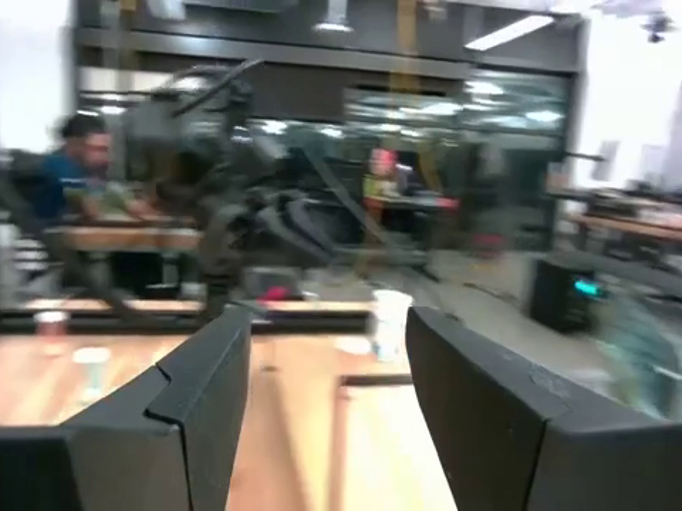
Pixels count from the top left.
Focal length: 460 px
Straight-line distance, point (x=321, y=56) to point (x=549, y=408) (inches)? 185.7 inches
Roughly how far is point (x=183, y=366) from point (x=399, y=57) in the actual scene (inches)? 195.2 inches
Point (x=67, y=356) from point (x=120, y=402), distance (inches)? 27.3 inches
